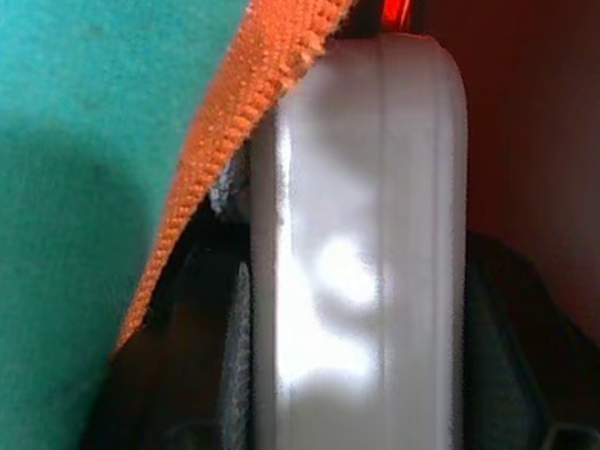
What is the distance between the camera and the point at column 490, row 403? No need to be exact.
7 centimetres.

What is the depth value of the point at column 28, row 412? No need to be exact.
6 centimetres.

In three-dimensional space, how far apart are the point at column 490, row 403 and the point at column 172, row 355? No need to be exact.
4 centimetres.

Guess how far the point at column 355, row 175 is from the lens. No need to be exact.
7 centimetres.

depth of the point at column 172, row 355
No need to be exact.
7 centimetres.

